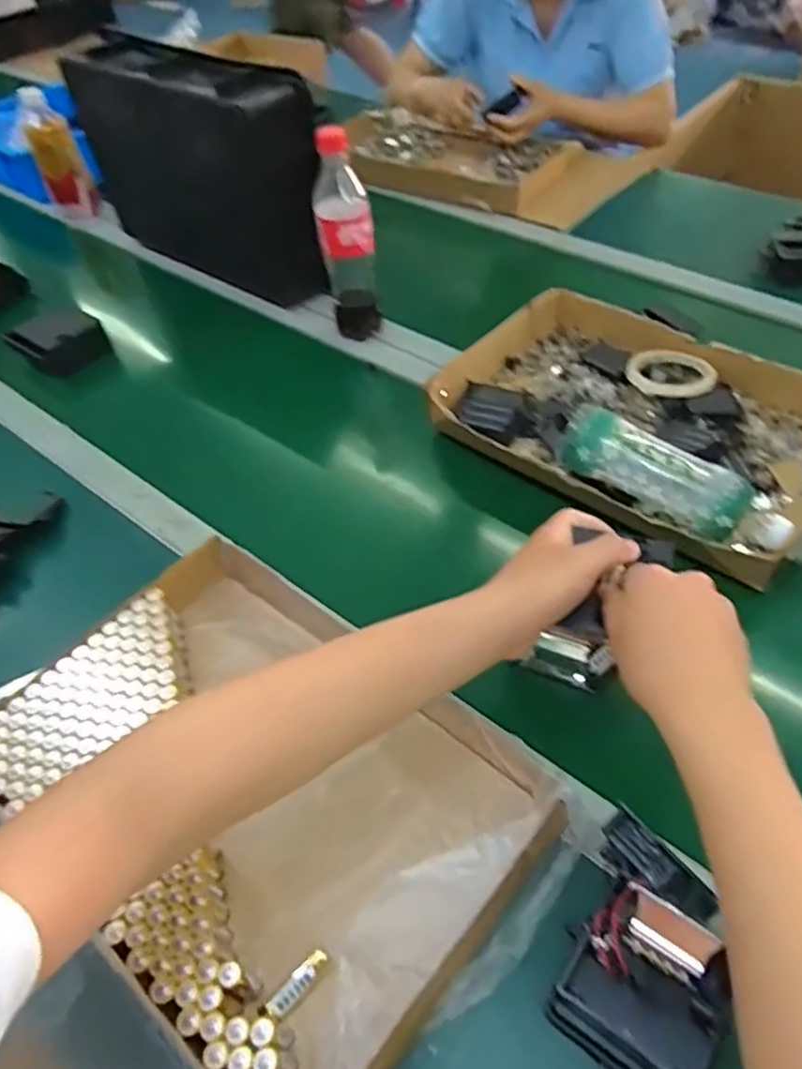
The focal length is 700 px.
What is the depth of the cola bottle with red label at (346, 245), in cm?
84.0
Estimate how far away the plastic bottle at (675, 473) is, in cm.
66.6
